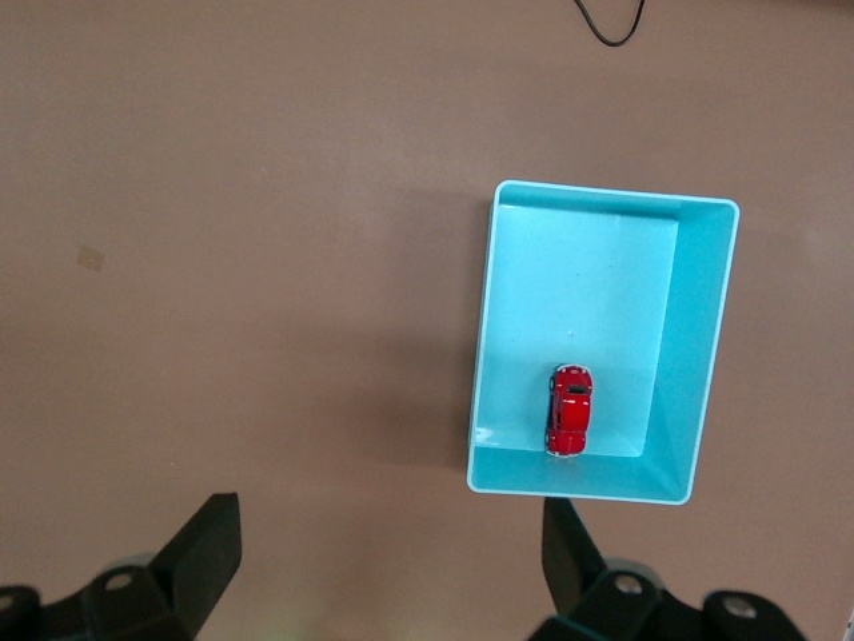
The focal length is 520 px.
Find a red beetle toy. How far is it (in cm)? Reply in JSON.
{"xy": [570, 383], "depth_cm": 59.4}
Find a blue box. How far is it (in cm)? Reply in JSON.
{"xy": [606, 281], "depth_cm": 60.8}
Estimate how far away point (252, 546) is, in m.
0.657
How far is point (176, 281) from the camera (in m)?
0.603
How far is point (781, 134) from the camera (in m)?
0.585
